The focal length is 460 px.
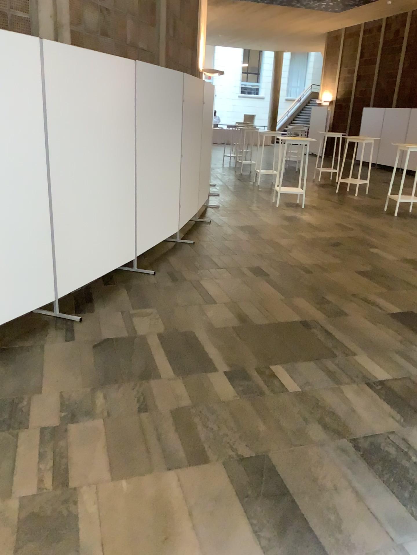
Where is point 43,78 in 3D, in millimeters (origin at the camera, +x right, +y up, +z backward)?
(-1076, 1285, -3002)

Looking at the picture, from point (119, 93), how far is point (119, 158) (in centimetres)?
53

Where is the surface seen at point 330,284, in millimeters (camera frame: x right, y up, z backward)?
(1193, -81, -4574)

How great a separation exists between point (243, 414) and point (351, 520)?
0.80 m

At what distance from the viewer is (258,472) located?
6.94 feet

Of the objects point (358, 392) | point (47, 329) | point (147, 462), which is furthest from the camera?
point (47, 329)

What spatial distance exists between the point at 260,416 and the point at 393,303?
2.20 m

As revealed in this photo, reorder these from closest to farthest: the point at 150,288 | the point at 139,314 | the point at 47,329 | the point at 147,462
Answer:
the point at 147,462, the point at 47,329, the point at 139,314, the point at 150,288

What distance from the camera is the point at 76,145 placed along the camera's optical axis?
11.2 feet

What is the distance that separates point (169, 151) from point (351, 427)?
352 centimetres

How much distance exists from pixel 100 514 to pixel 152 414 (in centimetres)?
68

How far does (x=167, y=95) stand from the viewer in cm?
473

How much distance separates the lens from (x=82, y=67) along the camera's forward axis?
3363mm

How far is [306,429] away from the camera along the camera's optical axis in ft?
7.97

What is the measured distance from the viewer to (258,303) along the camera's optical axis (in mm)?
4027

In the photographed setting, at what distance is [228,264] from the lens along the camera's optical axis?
16.3ft

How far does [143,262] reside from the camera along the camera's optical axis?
4887mm

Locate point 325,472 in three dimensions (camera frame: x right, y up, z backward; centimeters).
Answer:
(54, -91, -213)

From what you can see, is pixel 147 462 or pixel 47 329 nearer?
pixel 147 462

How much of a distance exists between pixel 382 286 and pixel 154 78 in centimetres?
301

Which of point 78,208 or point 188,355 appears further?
point 78,208

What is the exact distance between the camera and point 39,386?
2691 millimetres
